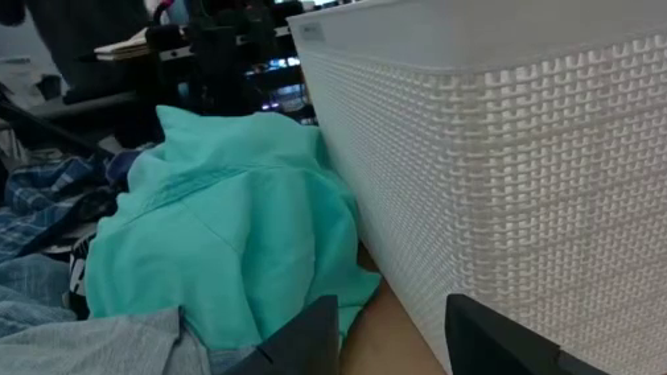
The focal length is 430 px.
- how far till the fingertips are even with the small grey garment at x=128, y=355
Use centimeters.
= 10.3
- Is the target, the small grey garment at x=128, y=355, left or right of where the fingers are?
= left
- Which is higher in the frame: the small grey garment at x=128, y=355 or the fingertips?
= the fingertips
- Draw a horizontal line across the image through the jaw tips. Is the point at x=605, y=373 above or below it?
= below
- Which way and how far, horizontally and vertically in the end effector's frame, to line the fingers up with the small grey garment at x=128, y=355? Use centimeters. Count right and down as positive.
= (-13.3, 8.7)
